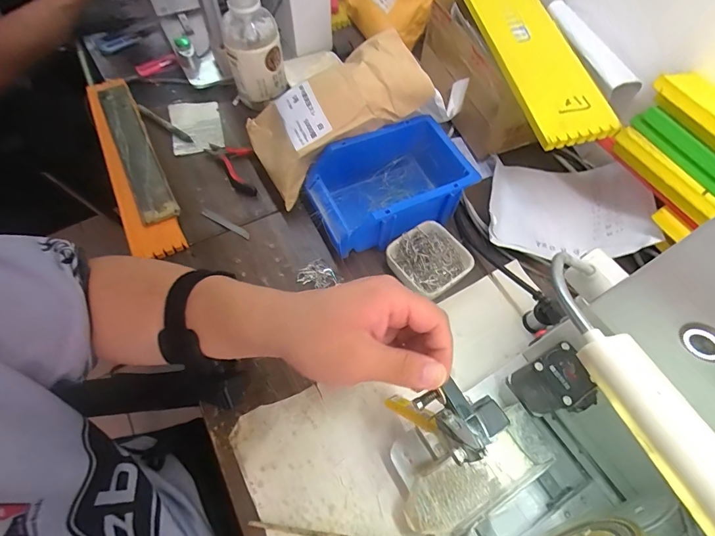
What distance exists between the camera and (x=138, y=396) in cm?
42.8

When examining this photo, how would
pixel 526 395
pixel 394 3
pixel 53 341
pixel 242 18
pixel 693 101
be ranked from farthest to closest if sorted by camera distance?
pixel 394 3 > pixel 242 18 > pixel 693 101 > pixel 526 395 > pixel 53 341

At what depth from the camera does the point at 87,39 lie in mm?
664

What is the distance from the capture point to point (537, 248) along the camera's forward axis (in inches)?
18.82

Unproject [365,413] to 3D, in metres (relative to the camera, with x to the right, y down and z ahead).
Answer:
(0.008, 0.145, 0.388)

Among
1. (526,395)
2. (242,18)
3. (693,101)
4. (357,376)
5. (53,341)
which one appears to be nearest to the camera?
(357,376)

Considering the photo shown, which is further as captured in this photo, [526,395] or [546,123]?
[546,123]

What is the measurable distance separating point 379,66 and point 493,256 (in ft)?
0.871

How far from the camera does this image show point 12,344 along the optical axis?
0.260 m

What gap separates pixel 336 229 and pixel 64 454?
315 millimetres

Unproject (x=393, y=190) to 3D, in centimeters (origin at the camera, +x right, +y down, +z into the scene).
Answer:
(4.9, -10.5, 53.0)

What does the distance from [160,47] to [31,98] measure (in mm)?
229

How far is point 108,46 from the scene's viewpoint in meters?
0.654

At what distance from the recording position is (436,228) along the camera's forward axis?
0.472m

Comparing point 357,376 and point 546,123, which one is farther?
point 546,123

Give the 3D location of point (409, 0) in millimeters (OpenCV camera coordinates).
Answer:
(81, -416, 604)

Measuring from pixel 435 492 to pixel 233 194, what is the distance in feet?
1.391

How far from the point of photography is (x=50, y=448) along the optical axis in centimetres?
28.0

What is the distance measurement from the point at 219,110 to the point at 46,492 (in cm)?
53.3

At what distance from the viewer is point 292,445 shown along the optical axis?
0.377 m

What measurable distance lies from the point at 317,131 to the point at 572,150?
37.6 cm

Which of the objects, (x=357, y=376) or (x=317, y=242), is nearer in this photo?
(x=357, y=376)

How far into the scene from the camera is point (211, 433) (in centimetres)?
38.1
